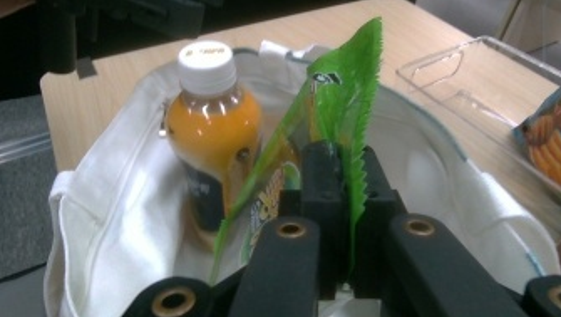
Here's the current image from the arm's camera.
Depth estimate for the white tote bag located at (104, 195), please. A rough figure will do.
The white tote bag located at (104, 195) sits about 24cm away.
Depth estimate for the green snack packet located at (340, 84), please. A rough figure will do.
The green snack packet located at (340, 84) sits about 11cm away.
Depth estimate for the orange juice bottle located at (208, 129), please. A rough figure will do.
The orange juice bottle located at (208, 129) sits about 21cm away.
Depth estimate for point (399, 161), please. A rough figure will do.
Point (399, 161) sits about 25cm away.
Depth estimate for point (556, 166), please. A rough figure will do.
Point (556, 166) sits about 30cm away.
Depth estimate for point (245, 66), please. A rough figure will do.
Point (245, 66) sits about 29cm away.
